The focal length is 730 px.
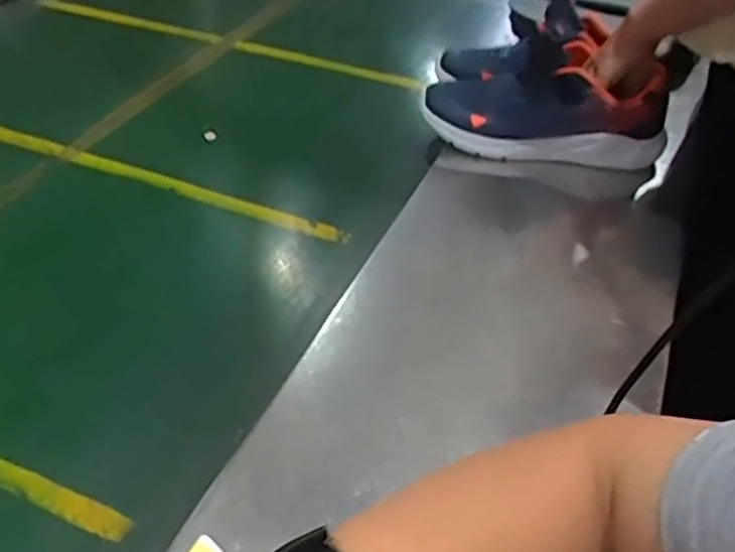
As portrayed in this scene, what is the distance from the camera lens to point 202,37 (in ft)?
3.767

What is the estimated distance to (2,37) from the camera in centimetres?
126.5

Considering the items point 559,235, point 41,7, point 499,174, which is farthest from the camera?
point 41,7

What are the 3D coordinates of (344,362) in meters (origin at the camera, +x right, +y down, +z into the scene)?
(-0.018, 0.068, 0.571)

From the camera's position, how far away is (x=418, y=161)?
89.0 centimetres

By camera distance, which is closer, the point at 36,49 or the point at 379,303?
the point at 379,303

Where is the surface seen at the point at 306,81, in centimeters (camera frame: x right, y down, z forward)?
(-8.2, -26.4, 98.3)

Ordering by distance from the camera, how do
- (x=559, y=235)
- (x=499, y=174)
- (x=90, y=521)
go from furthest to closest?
(x=499, y=174)
(x=559, y=235)
(x=90, y=521)

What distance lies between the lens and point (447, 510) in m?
0.299

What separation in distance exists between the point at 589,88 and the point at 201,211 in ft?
1.423

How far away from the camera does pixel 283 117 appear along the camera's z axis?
3.318 feet

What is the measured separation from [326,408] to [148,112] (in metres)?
0.726

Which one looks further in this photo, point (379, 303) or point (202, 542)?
point (379, 303)

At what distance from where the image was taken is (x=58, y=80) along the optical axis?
4.346ft

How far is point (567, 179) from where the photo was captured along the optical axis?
0.815 m

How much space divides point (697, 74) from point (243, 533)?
0.858 m

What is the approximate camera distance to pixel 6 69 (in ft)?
4.250

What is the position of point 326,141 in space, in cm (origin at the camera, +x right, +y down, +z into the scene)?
(-5.5, -18.0, 97.4)

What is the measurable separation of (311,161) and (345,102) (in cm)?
10.2

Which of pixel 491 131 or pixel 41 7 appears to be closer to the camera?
pixel 491 131

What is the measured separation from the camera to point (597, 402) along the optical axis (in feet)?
1.811

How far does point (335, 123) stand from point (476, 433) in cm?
55.2

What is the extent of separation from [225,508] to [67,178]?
450 mm
